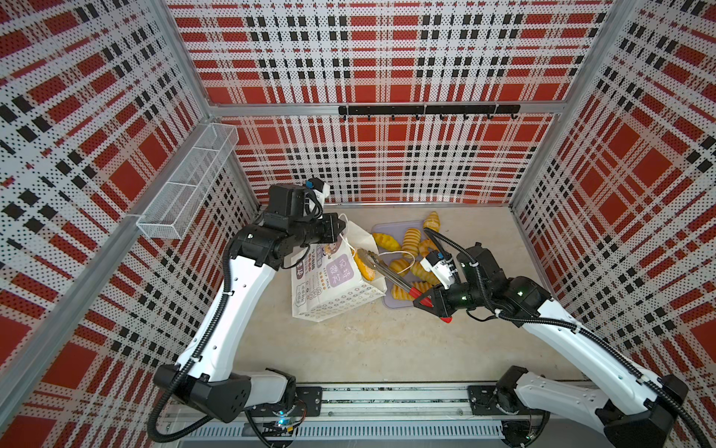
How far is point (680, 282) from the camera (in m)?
0.597
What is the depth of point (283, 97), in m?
0.901
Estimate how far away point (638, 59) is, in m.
0.686
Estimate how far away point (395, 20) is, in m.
0.740
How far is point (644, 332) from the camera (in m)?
0.679
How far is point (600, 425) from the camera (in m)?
0.465
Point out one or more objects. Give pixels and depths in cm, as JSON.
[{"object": "white wire mesh basket", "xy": [170, 214], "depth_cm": 69.3}]
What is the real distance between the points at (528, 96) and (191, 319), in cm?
129.1
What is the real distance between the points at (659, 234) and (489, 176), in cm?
61.3
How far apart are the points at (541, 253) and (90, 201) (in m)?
1.356
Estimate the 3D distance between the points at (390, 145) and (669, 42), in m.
0.755
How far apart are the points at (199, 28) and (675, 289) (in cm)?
135.0
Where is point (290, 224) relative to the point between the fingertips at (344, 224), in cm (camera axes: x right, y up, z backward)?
-8.8, -0.4, 16.1
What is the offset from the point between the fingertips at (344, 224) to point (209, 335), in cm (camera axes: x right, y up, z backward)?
-16.2, -16.9, 30.1
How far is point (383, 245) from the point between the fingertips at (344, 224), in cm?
39.3
